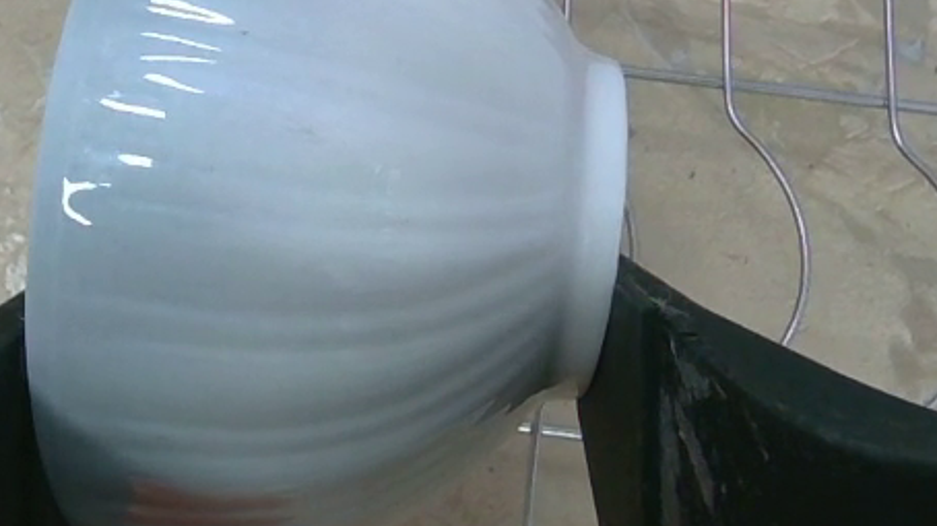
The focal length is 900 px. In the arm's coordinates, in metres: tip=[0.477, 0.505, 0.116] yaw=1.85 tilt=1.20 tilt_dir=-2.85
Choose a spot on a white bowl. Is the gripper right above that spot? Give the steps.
White bowl: at (314, 190)
Going straight down, the gripper lands at: (349, 254)
Error right in the picture ≈ -0.003 m
Error up in the picture ≈ -0.005 m (as if seen from straight overhead; perspective puts the point's pixel above the landing spot)
Picture right, in the arm's axes = (cos(yaw), sin(yaw)) = (cos(1.85), sin(1.85)) = (-0.276, 0.961)
Picture up, in the arm's axes = (-sin(yaw), cos(yaw)) = (-0.961, -0.276)
Move = error right × picture right + error up × picture up = -0.003 × (-0.276, 0.961) + (-0.005) × (-0.961, -0.276) = (0.006, -0.002) m
New position = tip + move = (0.477, 0.505) + (0.006, -0.002) = (0.483, 0.503) m
Length of the move = √(0.006² + (-0.002)²) = 0.006 m
Lined up (within 0.02 m)? 0.006 < 0.02, so yes
